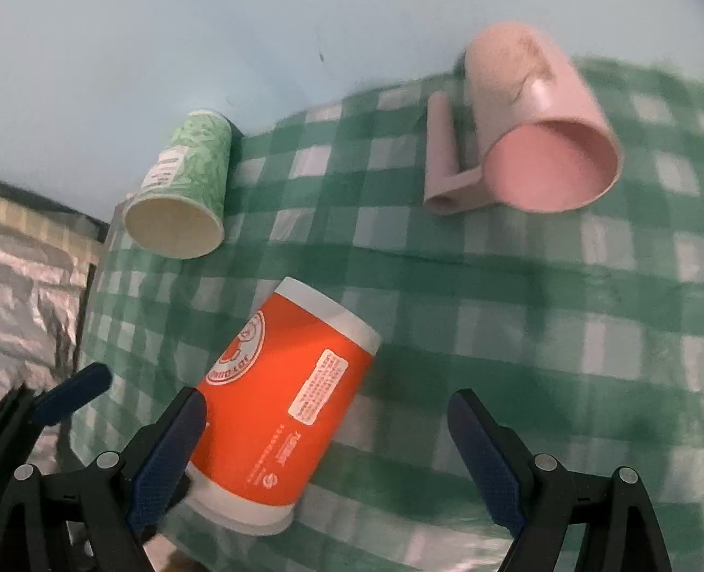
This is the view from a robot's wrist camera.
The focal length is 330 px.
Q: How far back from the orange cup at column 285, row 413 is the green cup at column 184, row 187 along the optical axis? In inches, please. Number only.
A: 3.5
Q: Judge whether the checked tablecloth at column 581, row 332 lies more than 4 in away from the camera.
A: Yes
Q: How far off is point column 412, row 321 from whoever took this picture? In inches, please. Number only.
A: 7.0
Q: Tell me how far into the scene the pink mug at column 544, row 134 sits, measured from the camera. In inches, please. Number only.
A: 6.3
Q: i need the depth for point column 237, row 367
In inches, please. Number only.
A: 5.2
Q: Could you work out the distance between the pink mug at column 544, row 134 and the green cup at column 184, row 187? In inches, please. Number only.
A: 9.6
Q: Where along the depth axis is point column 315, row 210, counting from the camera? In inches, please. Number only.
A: 9.1
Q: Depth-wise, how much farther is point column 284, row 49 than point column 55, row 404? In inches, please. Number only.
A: 3.6
